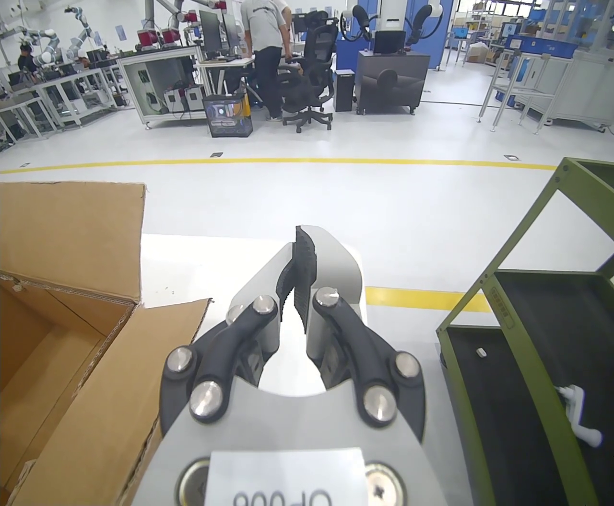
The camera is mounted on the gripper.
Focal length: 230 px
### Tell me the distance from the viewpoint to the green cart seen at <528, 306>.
51.6 centimeters

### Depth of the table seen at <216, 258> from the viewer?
49.3 centimeters

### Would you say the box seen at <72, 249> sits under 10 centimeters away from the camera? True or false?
false

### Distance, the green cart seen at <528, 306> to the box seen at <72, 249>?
87.0 centimeters

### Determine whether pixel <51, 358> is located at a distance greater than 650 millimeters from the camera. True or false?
false

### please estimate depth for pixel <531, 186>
172.2 centimeters

